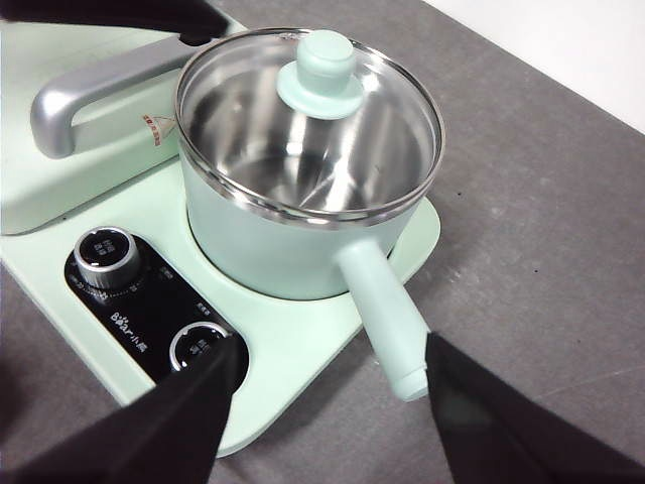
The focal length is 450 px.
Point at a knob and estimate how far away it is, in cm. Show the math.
Position in the image: (106, 254)
Edge pixels: (97, 228), (117, 286)
Size in pixels = √((117 - 97)² + (286 - 228)²) = 61 px
Physical size ≈ 3.6 cm
Depth = focal length · physical size / size in pixels = 450 · 3.6 / 61 = 26.6 cm
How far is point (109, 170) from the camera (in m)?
0.300
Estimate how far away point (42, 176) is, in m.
0.271
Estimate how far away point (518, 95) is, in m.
0.581
